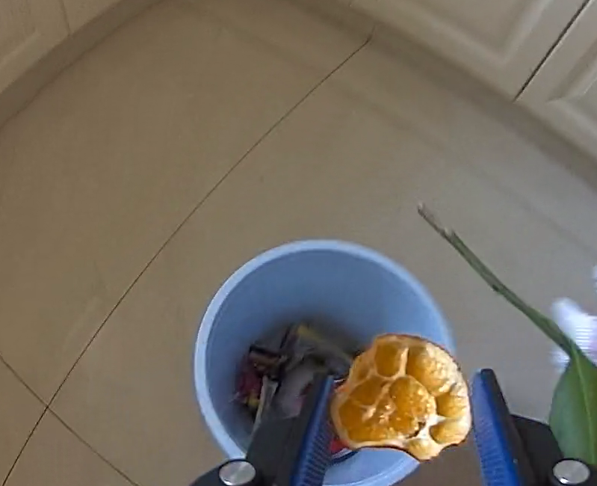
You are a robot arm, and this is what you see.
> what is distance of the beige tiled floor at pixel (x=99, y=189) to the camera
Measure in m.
around 0.759 metres
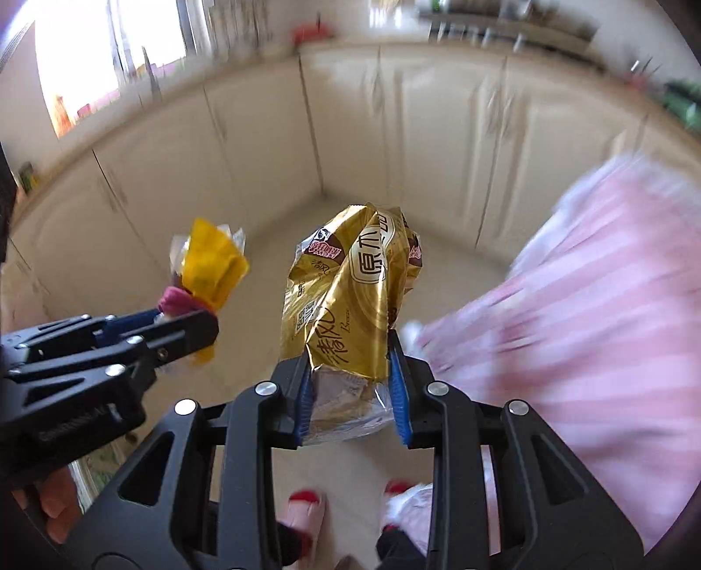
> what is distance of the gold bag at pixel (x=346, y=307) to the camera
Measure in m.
around 0.110 metres
